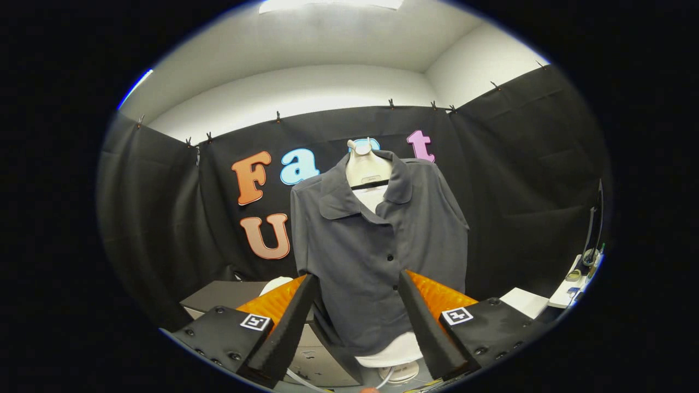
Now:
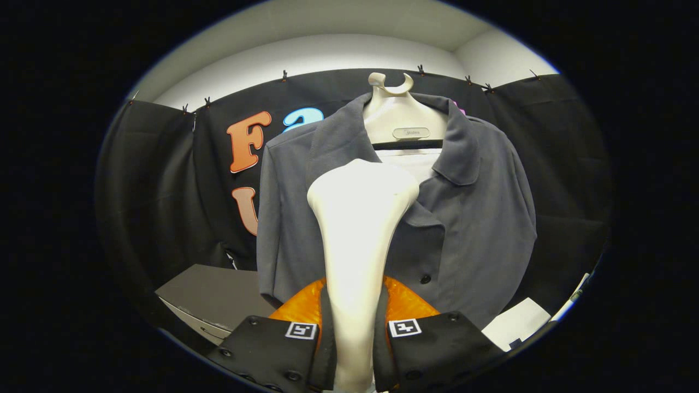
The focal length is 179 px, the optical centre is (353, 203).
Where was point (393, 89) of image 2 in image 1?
[361, 152]
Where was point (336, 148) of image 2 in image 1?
[333, 190]
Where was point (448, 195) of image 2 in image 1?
[393, 209]
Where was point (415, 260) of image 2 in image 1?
[382, 247]
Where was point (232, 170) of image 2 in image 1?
[240, 203]
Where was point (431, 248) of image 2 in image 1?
[389, 239]
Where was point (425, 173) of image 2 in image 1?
[380, 199]
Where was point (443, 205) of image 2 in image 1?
[391, 215]
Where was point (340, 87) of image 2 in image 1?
[326, 128]
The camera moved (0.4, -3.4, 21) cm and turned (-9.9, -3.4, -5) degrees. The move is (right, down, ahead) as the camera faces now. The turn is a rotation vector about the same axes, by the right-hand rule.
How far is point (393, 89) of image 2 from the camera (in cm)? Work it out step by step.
Same point in image 1: (361, 152)
Lens distortion: too large to triangulate
Depth ≈ 20.5 cm
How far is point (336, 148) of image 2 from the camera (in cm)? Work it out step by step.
Same point in image 1: (333, 190)
Lens distortion: too large to triangulate
Depth ≈ 20.2 cm
